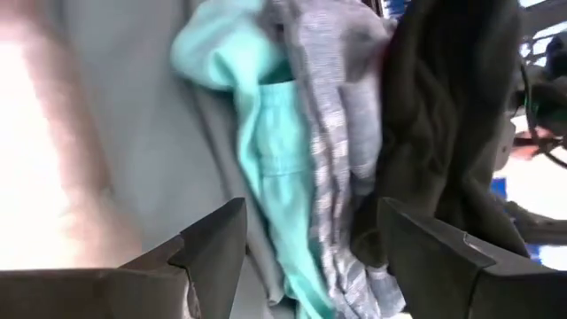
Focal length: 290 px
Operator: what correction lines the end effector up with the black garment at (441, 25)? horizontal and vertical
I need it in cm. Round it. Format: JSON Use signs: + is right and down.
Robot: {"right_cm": 9, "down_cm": -8}
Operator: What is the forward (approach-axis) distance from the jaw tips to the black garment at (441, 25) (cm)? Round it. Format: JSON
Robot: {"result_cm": 10}
